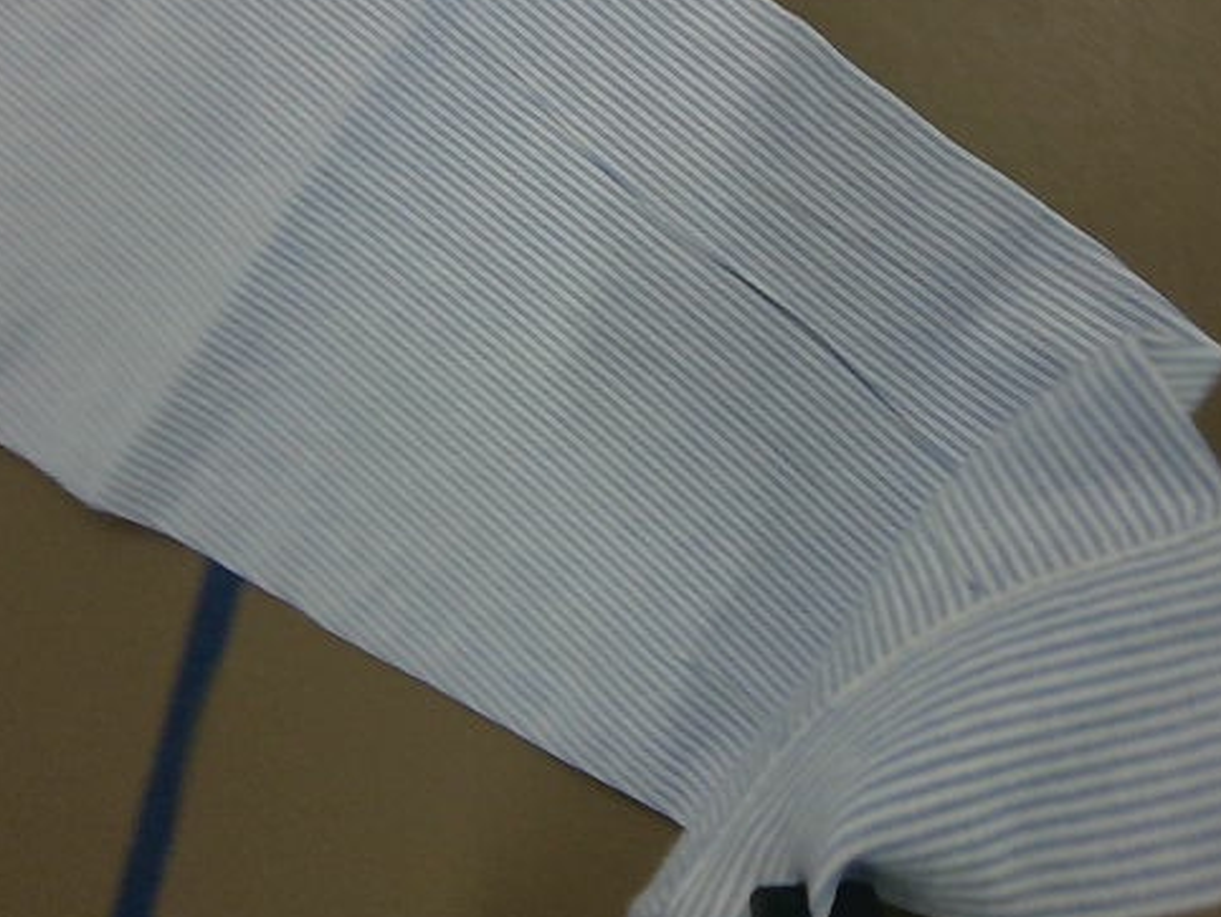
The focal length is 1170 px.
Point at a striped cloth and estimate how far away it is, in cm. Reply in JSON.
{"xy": [386, 219], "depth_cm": 26.1}
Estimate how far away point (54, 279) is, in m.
0.27
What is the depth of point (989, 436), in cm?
22.9
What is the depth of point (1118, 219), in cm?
23.9
